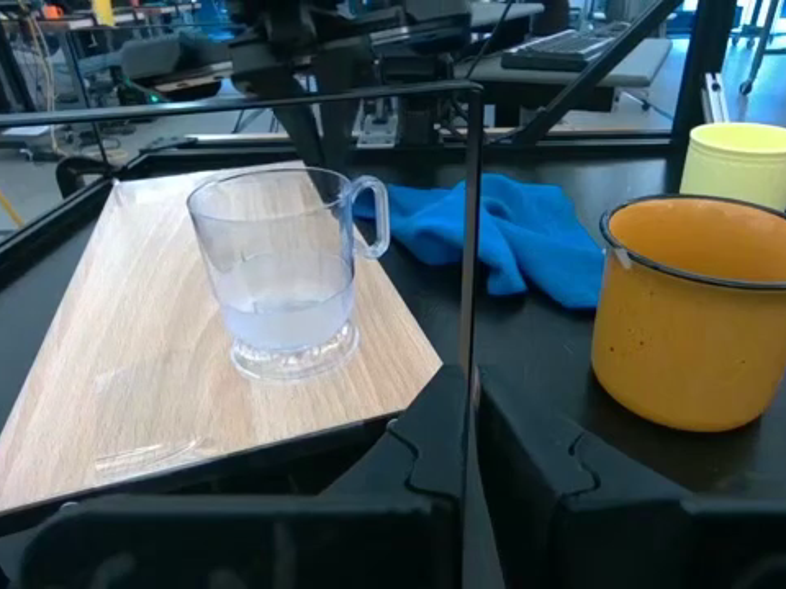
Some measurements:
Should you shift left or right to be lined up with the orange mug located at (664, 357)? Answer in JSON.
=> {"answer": "right"}
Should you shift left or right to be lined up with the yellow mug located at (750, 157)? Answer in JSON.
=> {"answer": "right"}
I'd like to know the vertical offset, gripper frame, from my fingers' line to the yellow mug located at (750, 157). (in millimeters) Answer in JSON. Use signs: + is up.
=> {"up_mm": 19}
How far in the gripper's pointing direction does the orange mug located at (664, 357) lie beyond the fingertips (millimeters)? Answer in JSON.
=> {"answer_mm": 146}
